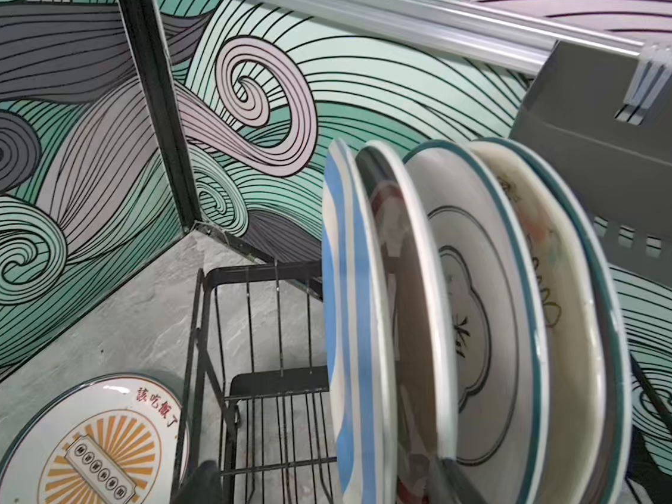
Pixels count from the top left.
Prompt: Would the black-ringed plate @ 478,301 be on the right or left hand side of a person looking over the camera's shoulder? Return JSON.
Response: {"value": "right"}

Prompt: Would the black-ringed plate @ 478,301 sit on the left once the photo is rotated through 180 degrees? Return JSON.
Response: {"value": "yes"}

